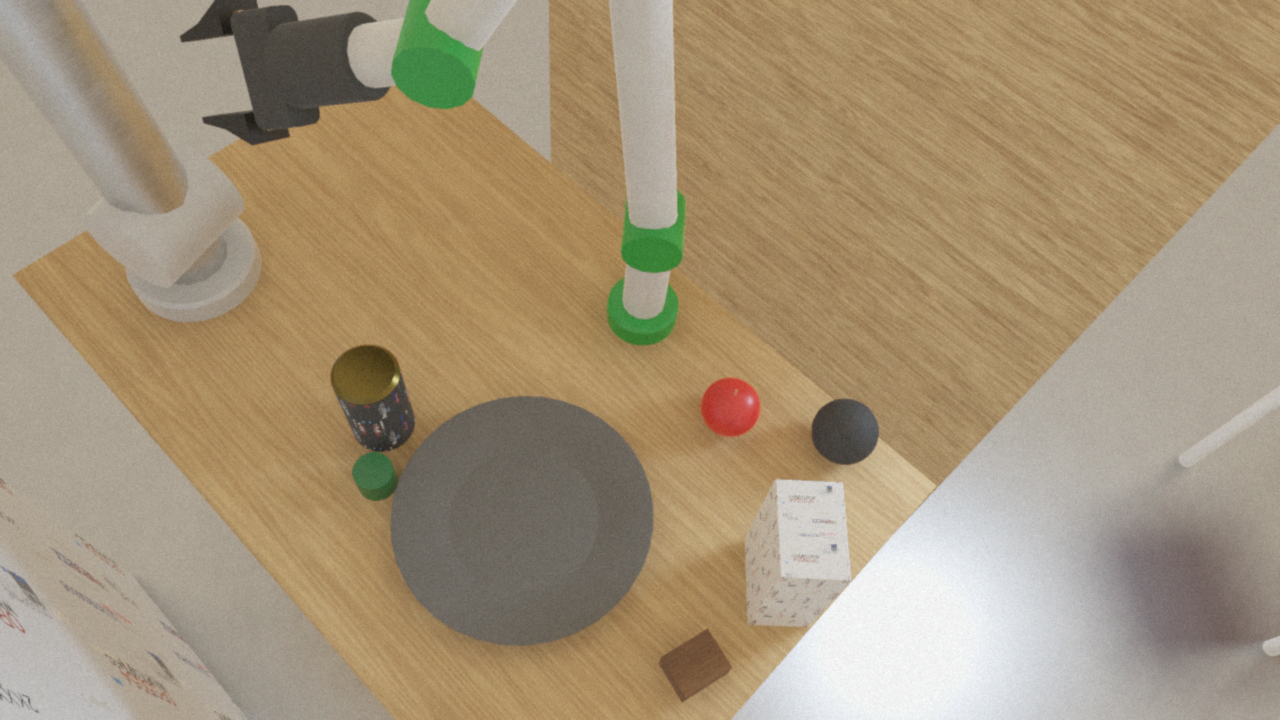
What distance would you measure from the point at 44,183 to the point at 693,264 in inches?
57.57

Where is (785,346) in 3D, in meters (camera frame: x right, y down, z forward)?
(0.249, -0.023, 1.648)

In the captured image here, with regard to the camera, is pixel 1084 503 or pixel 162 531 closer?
pixel 162 531

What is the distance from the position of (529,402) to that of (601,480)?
0.380ft

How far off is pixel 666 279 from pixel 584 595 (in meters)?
0.340

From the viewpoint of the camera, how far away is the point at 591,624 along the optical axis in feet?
3.051

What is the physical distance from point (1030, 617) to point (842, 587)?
3.721 feet

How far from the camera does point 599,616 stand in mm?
934

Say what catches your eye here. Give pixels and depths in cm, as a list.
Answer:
- box [796,553]: 82.9 cm
- ball [845,431]: 99.8 cm

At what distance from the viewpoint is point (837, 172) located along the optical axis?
1.277 m

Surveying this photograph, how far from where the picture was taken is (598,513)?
100.2 centimetres

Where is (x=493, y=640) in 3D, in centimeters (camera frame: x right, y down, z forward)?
(-13.9, 26.7, 91.6)

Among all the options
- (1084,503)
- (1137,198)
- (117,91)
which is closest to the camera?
(117,91)

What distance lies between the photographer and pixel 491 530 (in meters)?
0.985

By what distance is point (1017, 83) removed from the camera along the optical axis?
0.993 meters

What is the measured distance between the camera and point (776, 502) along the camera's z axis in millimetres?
851

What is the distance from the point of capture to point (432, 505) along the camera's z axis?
0.988 m

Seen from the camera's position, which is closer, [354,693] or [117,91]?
[117,91]
